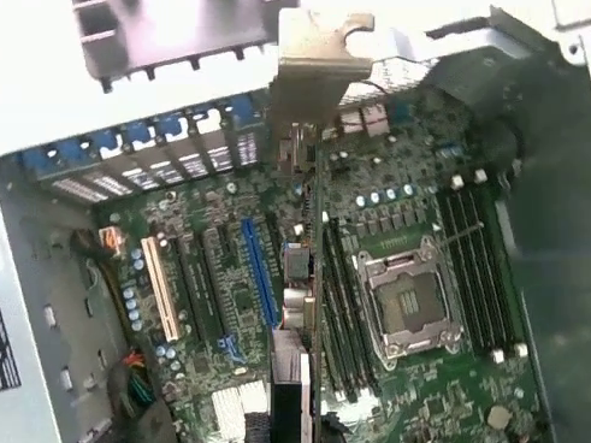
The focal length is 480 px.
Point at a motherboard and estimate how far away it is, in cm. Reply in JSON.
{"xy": [425, 382], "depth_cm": 40.1}
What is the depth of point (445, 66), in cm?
31.5
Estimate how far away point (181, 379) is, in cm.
39.6
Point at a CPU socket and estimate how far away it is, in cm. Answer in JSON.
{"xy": [407, 285], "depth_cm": 39.7}
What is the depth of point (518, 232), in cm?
38.0
